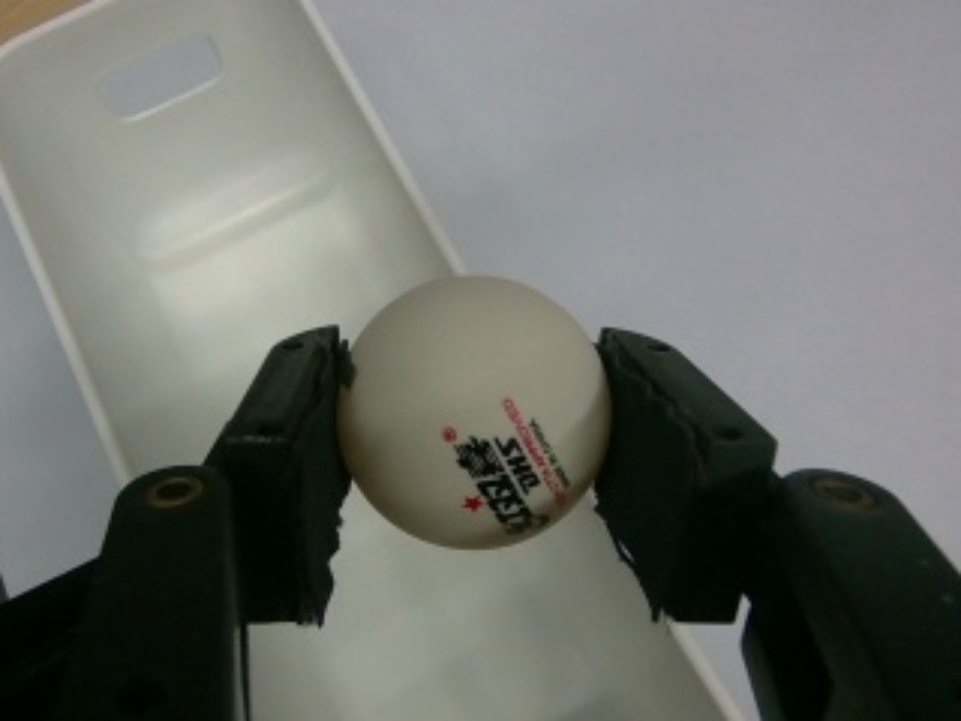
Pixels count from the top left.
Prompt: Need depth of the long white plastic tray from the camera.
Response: It's roughly 260 millimetres from the lens.

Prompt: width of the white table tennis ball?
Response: It's about 38 millimetres across.

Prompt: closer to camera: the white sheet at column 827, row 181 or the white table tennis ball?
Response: That would be the white table tennis ball.

